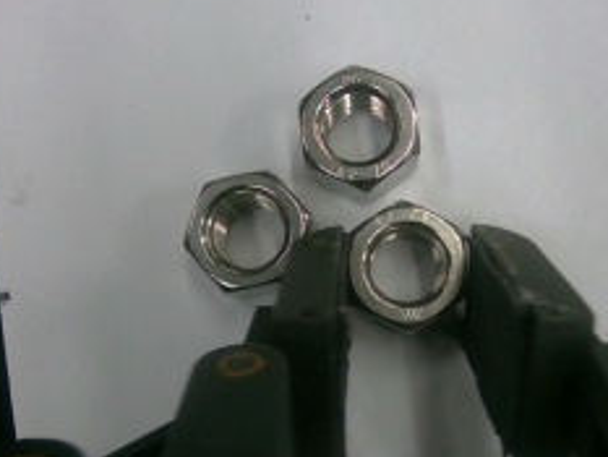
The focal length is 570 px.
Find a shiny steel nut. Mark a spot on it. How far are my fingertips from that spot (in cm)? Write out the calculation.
Where the fingertips would meet: at (411, 325), depth ≈ 11.2 cm
Shiny steel nut: at (403, 220), depth ≈ 9.2 cm
Ahead = object depth - fingertip depth = 9.2 - 11.2 = -2.0 cm
Right of the fingertips ≈ -0.3 cm
Down from the fingertips ≈ -1.8 cm
Total distance = √(ahead² + right² + down²) = √((-2.0)² + (-0.3)² + (-1.8)²) = 2.7 cm
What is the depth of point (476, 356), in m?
0.091
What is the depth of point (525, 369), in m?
0.074
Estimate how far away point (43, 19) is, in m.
0.115
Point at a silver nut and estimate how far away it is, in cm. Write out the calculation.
Pixel: (246, 194)
Opposite edges: (204, 269), (285, 188)
Apparent size = √((285 - 204)² + (269 - 188)²) = 115 px
True size ≈ 2.0 cm
Depth = focal length · true size / apparent size = 570 · 2.0 / 115 = 9.9 cm
